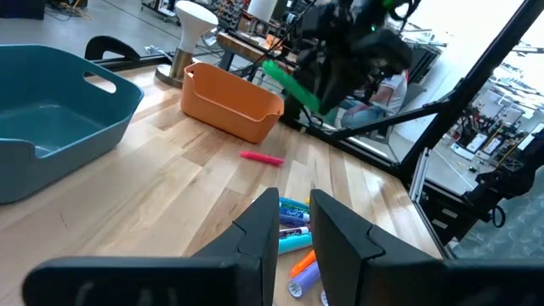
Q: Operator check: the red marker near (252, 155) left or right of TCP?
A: Easy: left.
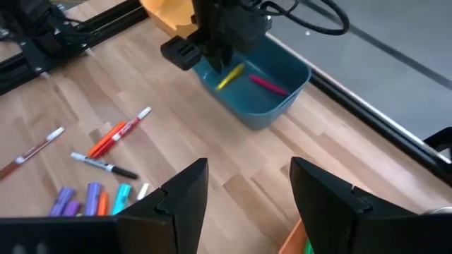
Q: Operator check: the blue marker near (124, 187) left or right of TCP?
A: Easy: left.
